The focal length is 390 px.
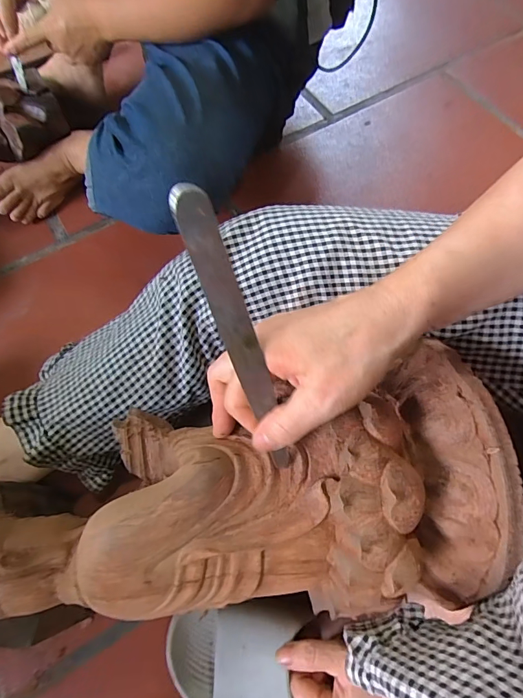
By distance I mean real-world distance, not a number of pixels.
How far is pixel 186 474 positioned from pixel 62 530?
0.11m

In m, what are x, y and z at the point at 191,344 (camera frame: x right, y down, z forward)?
(-0.067, -0.004, 0.369)

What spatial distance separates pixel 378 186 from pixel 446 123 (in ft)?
0.67

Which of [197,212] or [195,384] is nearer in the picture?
[197,212]

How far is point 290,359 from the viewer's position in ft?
0.70

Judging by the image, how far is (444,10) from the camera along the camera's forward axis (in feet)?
2.97

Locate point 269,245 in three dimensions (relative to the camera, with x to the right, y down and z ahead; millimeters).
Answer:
(7, -92, 345)

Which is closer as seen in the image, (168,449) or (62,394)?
(168,449)

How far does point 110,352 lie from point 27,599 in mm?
217

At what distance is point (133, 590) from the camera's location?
24.3 cm

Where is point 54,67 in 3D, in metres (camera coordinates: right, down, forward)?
(-0.330, -0.449, 0.620)

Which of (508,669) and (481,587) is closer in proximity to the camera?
(508,669)

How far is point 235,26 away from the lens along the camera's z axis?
0.43 metres

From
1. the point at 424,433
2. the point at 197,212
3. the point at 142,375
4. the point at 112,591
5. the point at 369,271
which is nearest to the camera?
the point at 197,212

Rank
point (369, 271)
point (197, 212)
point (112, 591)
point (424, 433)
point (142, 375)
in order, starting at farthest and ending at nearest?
point (142, 375)
point (369, 271)
point (424, 433)
point (112, 591)
point (197, 212)

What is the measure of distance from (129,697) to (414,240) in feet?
1.70

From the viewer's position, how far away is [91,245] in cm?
60.4

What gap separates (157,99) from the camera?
341 mm

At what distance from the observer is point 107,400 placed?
1.272 ft

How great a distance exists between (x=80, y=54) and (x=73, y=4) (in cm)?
5.3

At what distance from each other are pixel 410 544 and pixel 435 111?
0.79m

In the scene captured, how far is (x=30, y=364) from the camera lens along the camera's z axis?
20.76 inches

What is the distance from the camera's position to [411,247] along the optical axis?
33.4 cm
